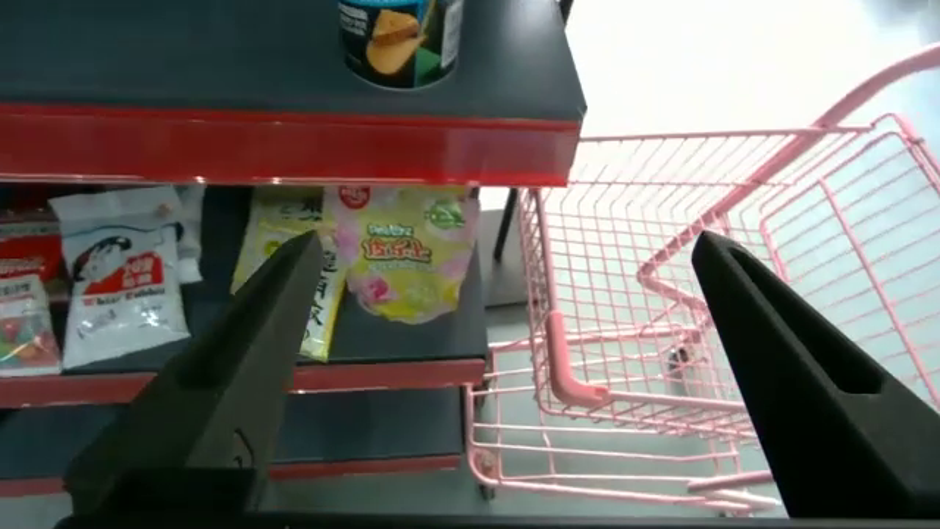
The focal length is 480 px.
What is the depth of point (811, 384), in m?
0.080
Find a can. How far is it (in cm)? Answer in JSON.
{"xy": [400, 34], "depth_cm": 23.4}
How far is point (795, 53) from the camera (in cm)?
207.7
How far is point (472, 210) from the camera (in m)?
0.516
